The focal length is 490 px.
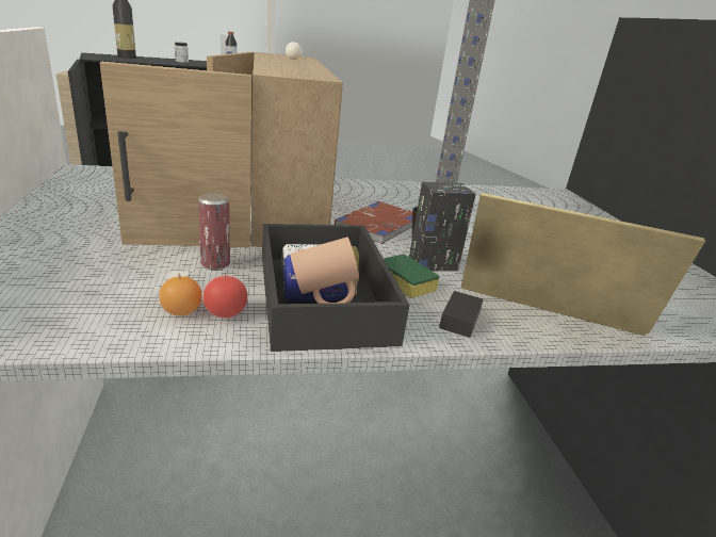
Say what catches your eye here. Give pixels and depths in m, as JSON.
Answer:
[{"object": "book", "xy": [379, 221], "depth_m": 1.164}, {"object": "mug", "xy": [326, 267], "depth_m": 0.722}, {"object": "block", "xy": [460, 313], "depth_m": 0.801}, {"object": "laptop", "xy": [575, 262], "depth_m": 0.819}]

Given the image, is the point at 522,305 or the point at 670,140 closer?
the point at 522,305

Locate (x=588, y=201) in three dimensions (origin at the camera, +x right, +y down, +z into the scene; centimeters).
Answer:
(72.7, -21.0, 155.7)

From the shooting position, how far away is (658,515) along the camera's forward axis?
4.178ft

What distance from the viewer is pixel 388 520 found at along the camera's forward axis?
1.376 m

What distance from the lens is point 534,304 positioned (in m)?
0.904

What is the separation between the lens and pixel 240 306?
0.749 m

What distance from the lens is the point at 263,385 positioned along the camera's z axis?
1.811m

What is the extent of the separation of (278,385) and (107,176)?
938mm

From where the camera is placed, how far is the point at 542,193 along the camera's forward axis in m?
1.588

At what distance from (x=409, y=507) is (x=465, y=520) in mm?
160

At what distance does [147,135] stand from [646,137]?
1249 millimetres

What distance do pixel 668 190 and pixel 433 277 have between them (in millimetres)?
777

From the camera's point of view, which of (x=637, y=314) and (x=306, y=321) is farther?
(x=637, y=314)

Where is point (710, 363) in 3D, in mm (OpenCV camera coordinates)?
(809, 220, 1139)

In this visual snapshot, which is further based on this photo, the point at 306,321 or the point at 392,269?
the point at 392,269

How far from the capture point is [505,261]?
86.8 centimetres

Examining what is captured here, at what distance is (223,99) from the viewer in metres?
0.857
